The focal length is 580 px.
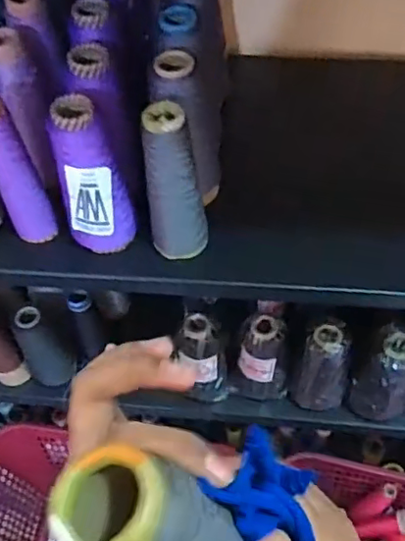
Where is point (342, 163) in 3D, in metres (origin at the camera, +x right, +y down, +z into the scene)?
(0.246, -0.182, 1.042)

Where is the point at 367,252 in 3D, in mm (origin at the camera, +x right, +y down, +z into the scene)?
(295, -28, 1045)

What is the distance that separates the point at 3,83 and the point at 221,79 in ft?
0.875

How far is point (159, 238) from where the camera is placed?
652 millimetres

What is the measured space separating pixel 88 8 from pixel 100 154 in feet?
0.561

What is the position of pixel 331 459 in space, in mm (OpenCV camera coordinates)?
(261, 381, 1131)

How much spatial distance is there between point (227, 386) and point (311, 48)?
530 millimetres

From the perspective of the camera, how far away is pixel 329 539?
9.76 inches

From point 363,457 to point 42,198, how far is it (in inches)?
33.58

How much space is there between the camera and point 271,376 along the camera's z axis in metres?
0.885

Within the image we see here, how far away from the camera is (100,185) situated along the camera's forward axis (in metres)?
0.598

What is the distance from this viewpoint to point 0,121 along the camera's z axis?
1.907 feet

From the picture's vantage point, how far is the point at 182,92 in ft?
1.990

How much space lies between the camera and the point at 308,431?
3.900 ft

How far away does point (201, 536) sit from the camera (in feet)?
0.637

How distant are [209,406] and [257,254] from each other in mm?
284

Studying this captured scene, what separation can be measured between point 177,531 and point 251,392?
2.560ft

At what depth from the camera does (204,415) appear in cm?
99.7
